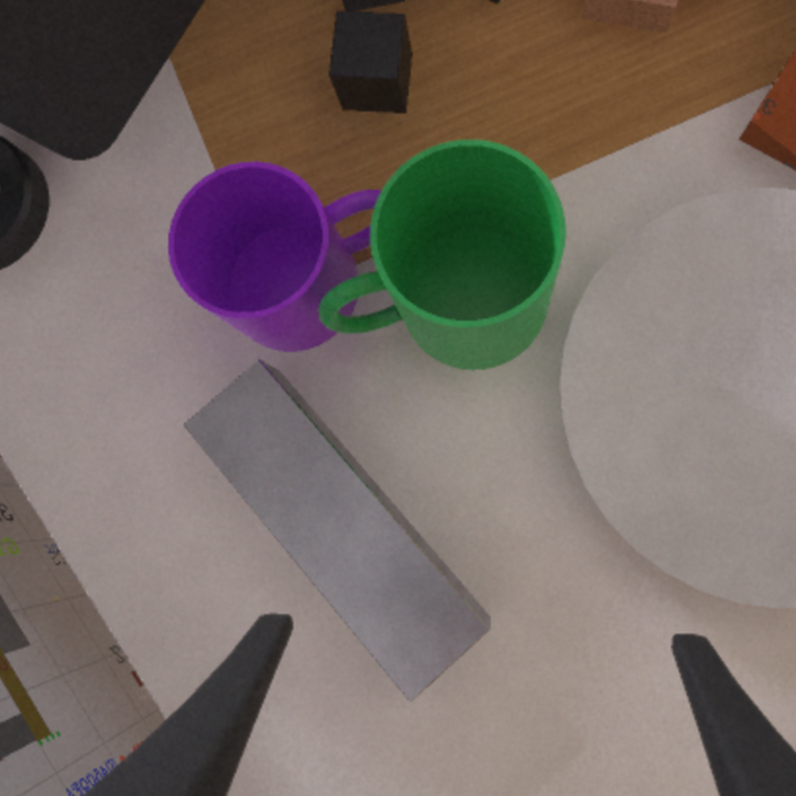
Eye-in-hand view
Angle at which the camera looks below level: 79°
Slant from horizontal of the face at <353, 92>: 90°
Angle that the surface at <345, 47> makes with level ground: 0°
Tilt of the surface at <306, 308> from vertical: 0°
